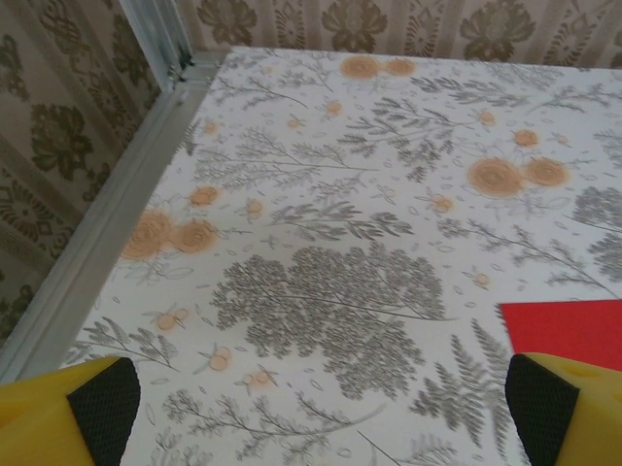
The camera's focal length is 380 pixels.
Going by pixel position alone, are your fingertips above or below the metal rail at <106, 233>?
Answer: Below.
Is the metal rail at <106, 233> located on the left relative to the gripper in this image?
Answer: Yes.
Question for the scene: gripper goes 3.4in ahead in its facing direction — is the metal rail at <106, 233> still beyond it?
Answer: Yes.
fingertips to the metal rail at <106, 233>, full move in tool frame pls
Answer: Left: 6.8in, then down: 2.5in, then forward: 8.2in.
